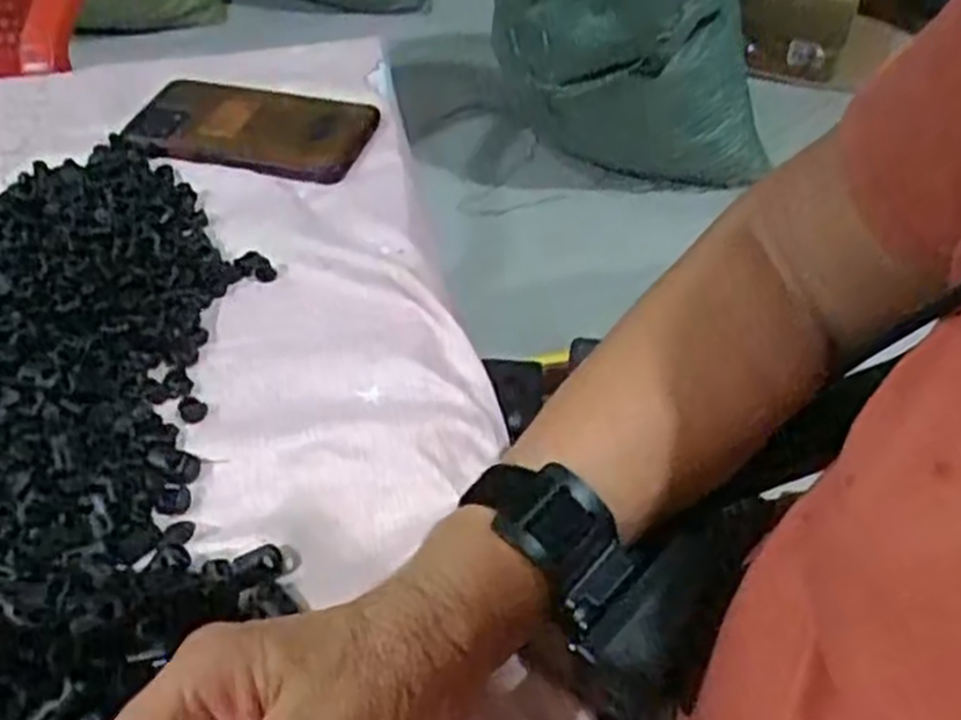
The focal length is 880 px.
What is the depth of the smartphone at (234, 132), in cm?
59.4
